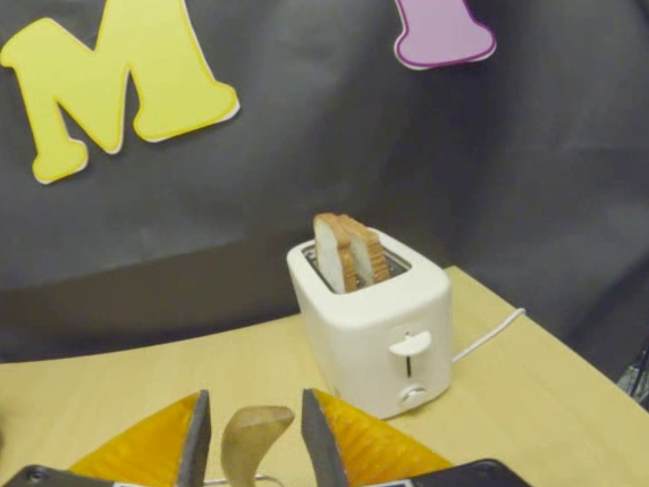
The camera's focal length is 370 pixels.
distance from camera to the spot at pixel [506, 68] = 44cm
less depth (the spot at pixel [478, 446] vs the spot at pixel [229, 280]) = the spot at pixel [478, 446]
the spot at pixel [401, 17] distance from lens = 41cm
distance the spot at pixel [153, 250] to the spot at pixel [401, 17] = 51cm
camera-to-spot at pixel [254, 295] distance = 54cm
measured distance the spot at pixel [478, 446] to the spot at pixel [506, 68] = 52cm
distance the spot at pixel [254, 295] to the spot at pixel [49, 26] = 59cm
